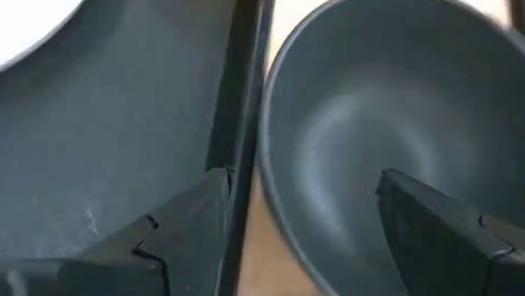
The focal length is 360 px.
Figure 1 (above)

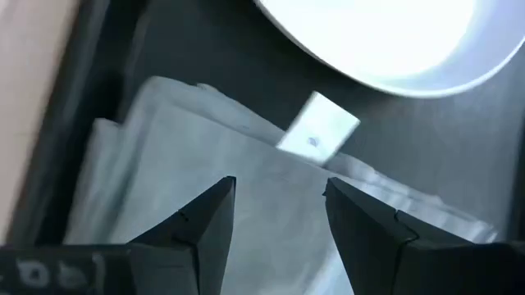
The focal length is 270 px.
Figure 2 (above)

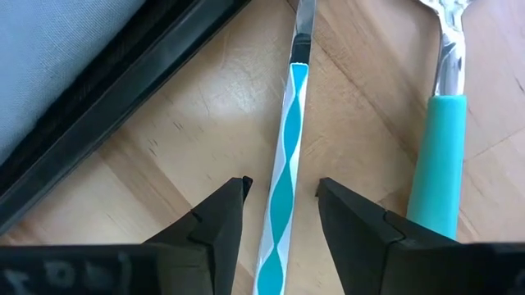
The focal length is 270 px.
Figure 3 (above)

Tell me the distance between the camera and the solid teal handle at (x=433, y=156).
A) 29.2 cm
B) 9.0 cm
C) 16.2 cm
B
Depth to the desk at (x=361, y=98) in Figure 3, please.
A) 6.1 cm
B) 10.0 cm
B
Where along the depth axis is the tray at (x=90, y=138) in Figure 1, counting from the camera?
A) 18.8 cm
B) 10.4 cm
A
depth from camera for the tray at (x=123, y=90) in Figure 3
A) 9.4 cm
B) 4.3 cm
A
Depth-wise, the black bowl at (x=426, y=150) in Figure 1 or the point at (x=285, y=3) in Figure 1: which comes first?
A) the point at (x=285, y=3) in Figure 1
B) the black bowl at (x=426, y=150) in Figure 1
B
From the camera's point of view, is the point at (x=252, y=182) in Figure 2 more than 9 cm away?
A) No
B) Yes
B
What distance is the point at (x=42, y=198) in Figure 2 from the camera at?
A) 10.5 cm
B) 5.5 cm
A
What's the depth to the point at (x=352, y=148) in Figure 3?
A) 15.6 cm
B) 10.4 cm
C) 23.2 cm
B
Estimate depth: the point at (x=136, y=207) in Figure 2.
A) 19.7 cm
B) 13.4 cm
B
